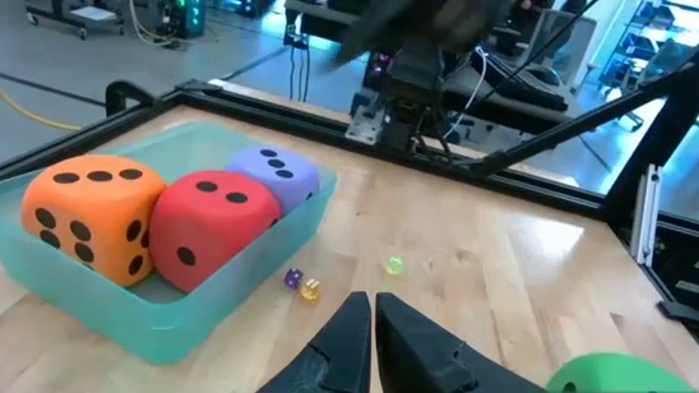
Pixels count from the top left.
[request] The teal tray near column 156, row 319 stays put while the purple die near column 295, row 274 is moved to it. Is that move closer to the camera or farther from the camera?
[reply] closer
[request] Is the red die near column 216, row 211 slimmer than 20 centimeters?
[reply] yes
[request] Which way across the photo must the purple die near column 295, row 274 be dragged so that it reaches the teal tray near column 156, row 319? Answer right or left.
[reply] left
